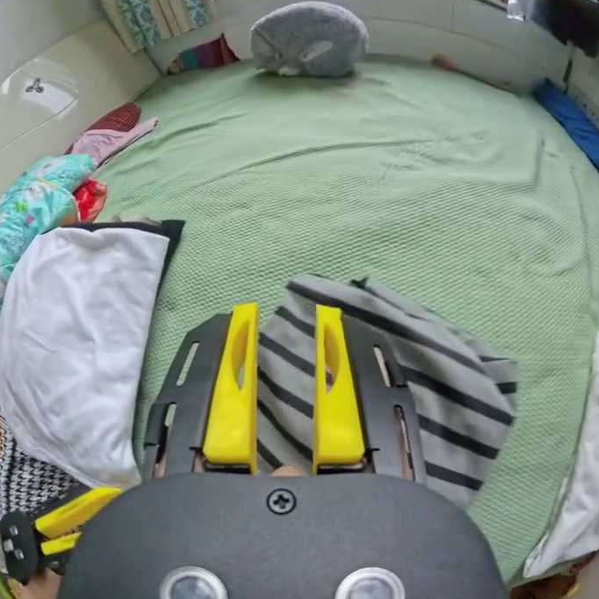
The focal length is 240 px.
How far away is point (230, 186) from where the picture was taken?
44.2 centimetres

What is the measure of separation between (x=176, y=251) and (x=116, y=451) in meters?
0.330

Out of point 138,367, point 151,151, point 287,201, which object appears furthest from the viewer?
point 151,151

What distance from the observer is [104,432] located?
0.747 ft

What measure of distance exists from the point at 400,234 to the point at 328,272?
12.7cm

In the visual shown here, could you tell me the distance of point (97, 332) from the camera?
0.271m

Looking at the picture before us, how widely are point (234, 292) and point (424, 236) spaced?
29.8 centimetres

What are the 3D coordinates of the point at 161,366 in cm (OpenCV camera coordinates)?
(-20.7, 9.7, 32.0)

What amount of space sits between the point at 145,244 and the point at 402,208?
40.3cm

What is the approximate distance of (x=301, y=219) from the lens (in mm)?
383

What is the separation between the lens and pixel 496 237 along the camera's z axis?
0.325 meters

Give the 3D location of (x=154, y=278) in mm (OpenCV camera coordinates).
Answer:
(-212, -34, 322)

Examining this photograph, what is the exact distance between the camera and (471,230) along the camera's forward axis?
336 mm

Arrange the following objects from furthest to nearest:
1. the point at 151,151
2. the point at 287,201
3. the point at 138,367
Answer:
1. the point at 151,151
2. the point at 287,201
3. the point at 138,367

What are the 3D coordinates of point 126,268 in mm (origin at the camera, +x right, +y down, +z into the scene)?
(-254, -49, 305)

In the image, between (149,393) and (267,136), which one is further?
(267,136)

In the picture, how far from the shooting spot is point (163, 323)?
347mm

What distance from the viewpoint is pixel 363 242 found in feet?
1.142

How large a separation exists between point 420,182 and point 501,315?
265 mm

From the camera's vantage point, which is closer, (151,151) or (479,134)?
(479,134)

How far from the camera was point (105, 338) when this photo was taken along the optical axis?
0.273m

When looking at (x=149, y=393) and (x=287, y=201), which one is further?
(x=287, y=201)

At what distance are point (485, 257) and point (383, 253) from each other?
168 millimetres
